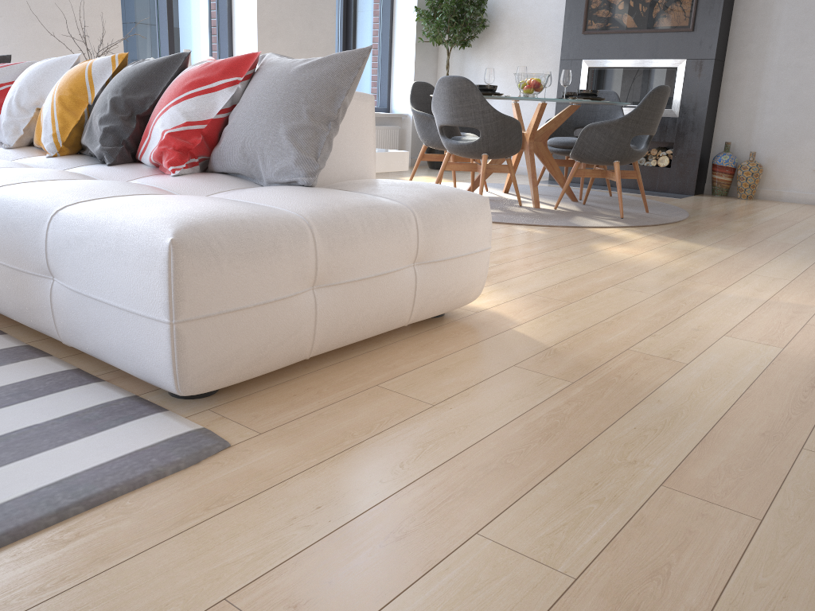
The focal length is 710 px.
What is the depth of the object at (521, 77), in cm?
509.1
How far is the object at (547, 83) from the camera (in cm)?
557.4
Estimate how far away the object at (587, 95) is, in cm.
502.1
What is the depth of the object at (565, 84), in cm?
524.6
